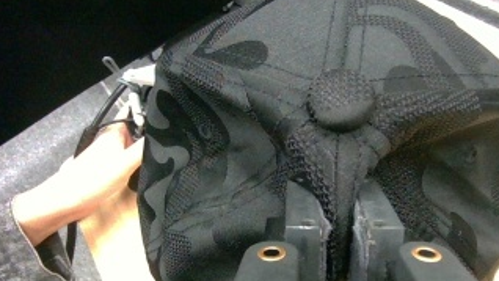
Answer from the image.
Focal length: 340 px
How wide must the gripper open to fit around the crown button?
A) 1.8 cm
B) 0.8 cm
A) 1.8 cm
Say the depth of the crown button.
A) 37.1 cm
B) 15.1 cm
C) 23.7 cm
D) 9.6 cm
D) 9.6 cm
